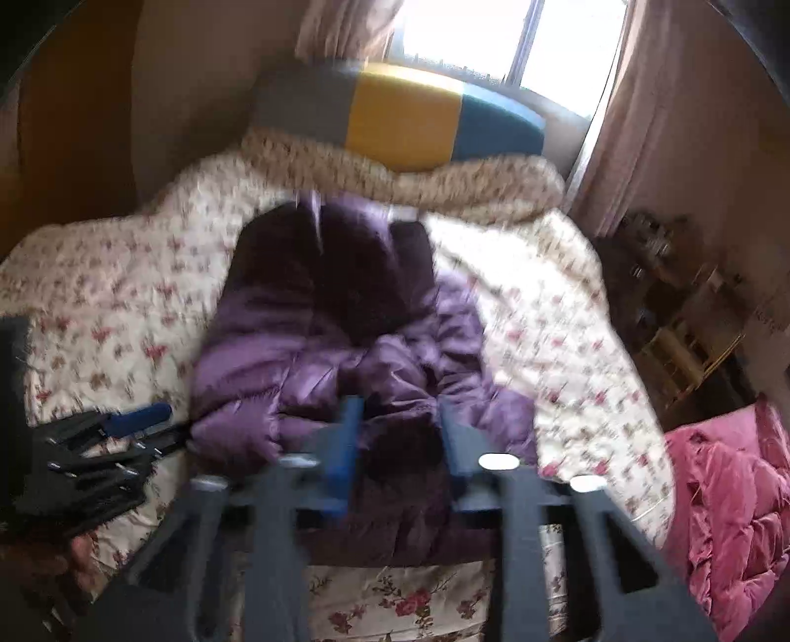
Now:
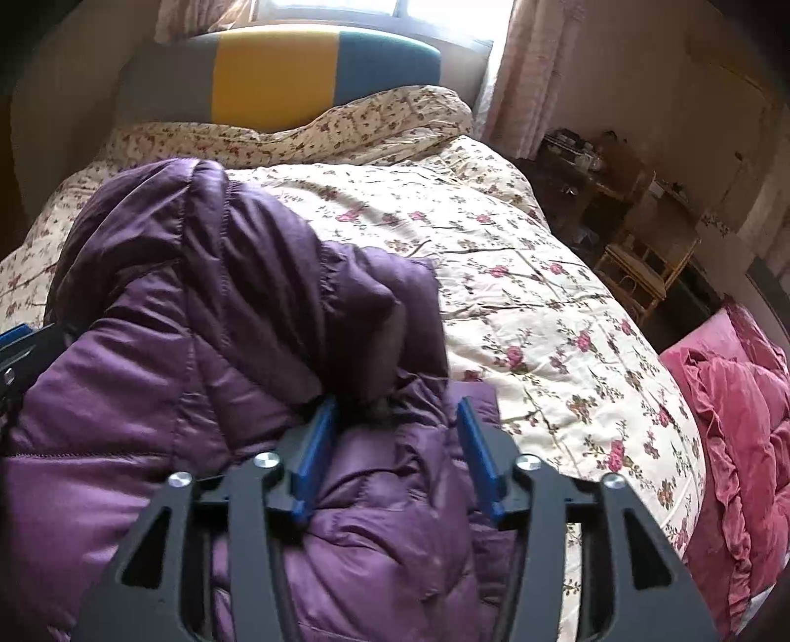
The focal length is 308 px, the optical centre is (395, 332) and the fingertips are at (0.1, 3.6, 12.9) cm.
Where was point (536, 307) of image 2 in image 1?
[574, 370]
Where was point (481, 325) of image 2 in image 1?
[537, 375]
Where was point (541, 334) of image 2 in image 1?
[573, 386]
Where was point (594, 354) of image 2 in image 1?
[605, 406]
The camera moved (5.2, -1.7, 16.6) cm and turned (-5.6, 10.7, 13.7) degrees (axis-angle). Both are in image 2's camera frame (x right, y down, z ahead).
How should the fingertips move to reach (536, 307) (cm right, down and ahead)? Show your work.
Match in image 1: (574, 370)
Lens distortion: too large to triangulate
Estimated depth ≈ 27.9 cm
Right of the camera ≈ 13.9 cm
Down from the camera ≈ -2.5 cm
Offset = (right, down, depth) − fingertips = (13.9, -2.5, 27.9) − (0.1, 3.6, 12.9) = (13.8, -6.1, 15.0) cm
If I closed now, would that point be between the fingertips? no
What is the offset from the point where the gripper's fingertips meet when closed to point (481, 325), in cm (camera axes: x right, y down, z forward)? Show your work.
Match in image 1: (537, 375)
Lens distortion: small
Without the rotation = (537, 375) rotated by (5.6, -10.7, -13.7) degrees = (474, 317)
Shift in y = 317 − 325 = -8 px, too small to triangulate
Estimated depth ≈ 24.8 cm
Right of the camera ≈ 7.2 cm
Down from the camera ≈ -0.6 cm
Offset = (right, down, depth) − fingertips = (7.2, -0.6, 24.8) − (0.1, 3.6, 12.9) = (7.1, -4.2, 11.9) cm
If I closed now, would that point be between the fingertips? no
